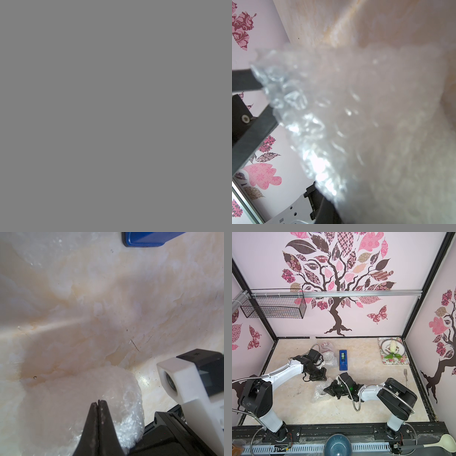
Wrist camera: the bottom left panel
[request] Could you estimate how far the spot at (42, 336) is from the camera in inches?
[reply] 5.1 inches
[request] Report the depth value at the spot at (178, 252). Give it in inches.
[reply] 7.8 inches
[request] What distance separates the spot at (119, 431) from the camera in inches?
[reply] 4.4 inches
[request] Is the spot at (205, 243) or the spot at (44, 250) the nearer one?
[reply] The spot at (44, 250)
